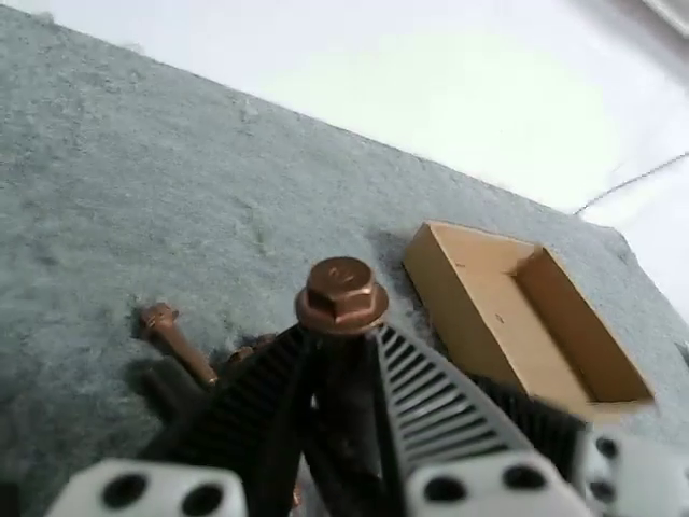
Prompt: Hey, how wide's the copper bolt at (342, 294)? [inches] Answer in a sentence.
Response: Side to side, the width of the copper bolt at (342, 294) is about 0.8 inches.

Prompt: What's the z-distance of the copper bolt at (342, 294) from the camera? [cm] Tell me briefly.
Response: The depth of the copper bolt at (342, 294) is 11.2 centimeters.

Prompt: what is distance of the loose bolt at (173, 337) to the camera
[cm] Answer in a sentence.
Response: The loose bolt at (173, 337) is at a depth of 23.6 centimeters.

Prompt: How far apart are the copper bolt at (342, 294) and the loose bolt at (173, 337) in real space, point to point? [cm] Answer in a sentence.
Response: The loose bolt at (173, 337) lies at a distance from the copper bolt at (342, 294) of about 15.2 centimeters.

